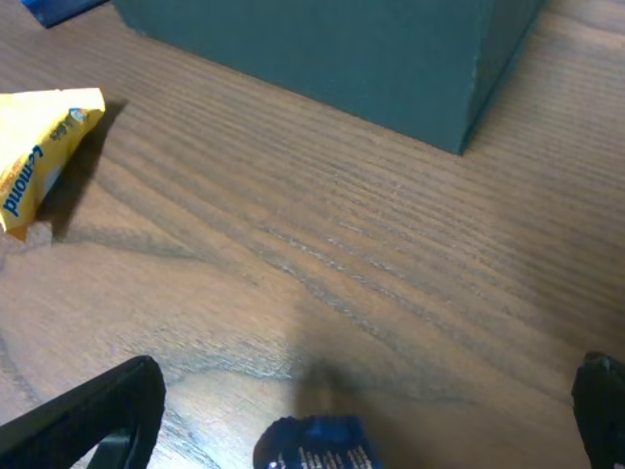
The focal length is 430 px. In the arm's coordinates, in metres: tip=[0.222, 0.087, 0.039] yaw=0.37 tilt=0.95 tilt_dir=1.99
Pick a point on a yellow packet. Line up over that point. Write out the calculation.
Yellow packet: pixel (17, 133)
Spot straight below the gripper: (375, 414)
Gap right in the image ≈ -0.146 m
Gap up in the image ≈ 0.105 m
Image right, in the arm's axes = (cos(yaw), sin(yaw)) = (cos(0.37), sin(0.37)) = (0.932, 0.362)
Image up, in the arm's axes = (-sin(yaw), cos(yaw)) = (-0.362, 0.932)
Move = gap right * image right + gap up * image up = -0.146 * (0.932, 0.362) + 0.105 * (-0.362, 0.932) = (-0.174, 0.045) m
Target = tip + move = (0.222, 0.087) + (-0.174, 0.045) = (0.048, 0.132) m
Length of the move = sqrt((-0.174)^2 + 0.045^2) = 0.180 m
Already lined up (within 0.02 m)? 0.180 >= 0.02, so no
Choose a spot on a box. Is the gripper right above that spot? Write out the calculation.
Box: pixel (402, 59)
Spot straight below the gripper: (375, 414)
Gap right in the image ≈ 0.013 m
Gap up in the image ≈ 0.114 m
Image right, in the arm's axes = (cos(yaw), sin(yaw)) = (cos(0.37), sin(0.37)) = (0.932, 0.362)
Image up, in the arm's axes = (-sin(yaw), cos(yaw)) = (-0.362, 0.932)
Move = gap right * image right + gap up * image up = 0.013 * (0.932, 0.362) + 0.114 * (-0.362, 0.932) = (-0.029, 0.111) m
Target = tip + move = (0.222, 0.087) + (-0.029, 0.111) = (0.193, 0.198) m
Length of the move = sqrt((-0.029)^2 + 0.111^2) = 0.115 m
Lined up (within 0.02 m)? 0.115 >= 0.02, so no
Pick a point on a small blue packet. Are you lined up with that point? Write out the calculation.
Small blue packet: pixel (314, 442)
Spot straight below the gripper: (375, 414)
Gap right in the image ≈ -0.016 m
Gap up in the image ≈ -0.009 m
Image right, in the arm's axes = (cos(yaw), sin(yaw)) = (cos(0.37), sin(0.37)) = (0.932, 0.362)
Image up, in the arm's axes = (-sin(yaw), cos(yaw)) = (-0.362, 0.932)
Move = gap right * image right + gap up * image up = -0.016 * (0.932, 0.362) + (-0.009) * (-0.362, 0.932) = (-0.012, -0.014) m
Target = tip + move = (0.222, 0.087) + (-0.012, -0.014) = (0.210, 0.073) m
Length of the move = sqrt((-0.012)^2 + (-0.014)^2) = 0.018 m
Lined up (within 0.02 m)? 0.018 < 0.02, so yes
